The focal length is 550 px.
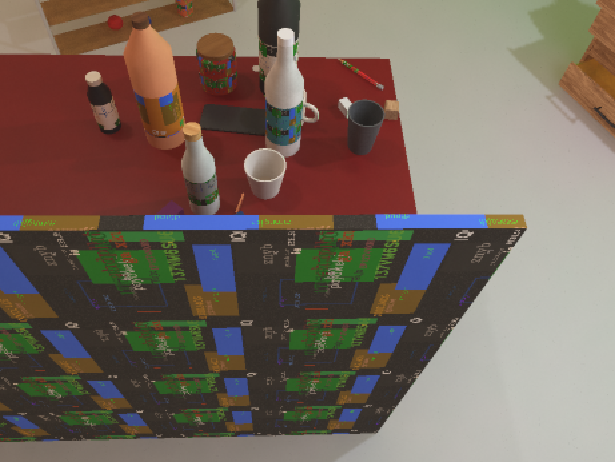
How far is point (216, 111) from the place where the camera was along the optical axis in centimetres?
123.8

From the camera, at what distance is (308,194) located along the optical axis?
1.144 metres

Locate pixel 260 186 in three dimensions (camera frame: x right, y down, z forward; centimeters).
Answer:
(-9.2, -8.8, 107.8)

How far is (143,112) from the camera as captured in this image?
3.602ft

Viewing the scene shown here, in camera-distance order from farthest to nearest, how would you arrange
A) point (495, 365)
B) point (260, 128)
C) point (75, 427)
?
point (495, 365), point (75, 427), point (260, 128)

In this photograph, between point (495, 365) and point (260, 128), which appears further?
point (495, 365)

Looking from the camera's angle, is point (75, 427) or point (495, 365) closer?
point (75, 427)

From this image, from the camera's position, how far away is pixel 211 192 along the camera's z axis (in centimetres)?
104.6

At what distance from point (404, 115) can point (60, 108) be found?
1.482 meters

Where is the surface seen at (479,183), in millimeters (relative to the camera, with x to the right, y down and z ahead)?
(672, -187, 2160)

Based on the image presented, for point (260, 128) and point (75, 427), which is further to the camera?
point (75, 427)

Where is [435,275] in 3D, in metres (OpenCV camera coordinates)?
(0.178, 0.061, 0.776)

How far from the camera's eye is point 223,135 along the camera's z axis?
121.3 cm

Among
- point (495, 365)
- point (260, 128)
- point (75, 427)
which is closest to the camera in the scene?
point (260, 128)

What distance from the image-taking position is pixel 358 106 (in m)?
1.154

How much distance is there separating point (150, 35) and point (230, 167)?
31.9 cm

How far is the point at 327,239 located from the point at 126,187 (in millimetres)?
609

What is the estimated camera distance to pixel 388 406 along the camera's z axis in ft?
4.590

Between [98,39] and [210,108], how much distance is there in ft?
5.073

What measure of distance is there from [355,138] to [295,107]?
6.24 inches

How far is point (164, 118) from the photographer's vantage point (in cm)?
110.4

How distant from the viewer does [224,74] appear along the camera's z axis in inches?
47.89

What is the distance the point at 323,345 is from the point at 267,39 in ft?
2.063
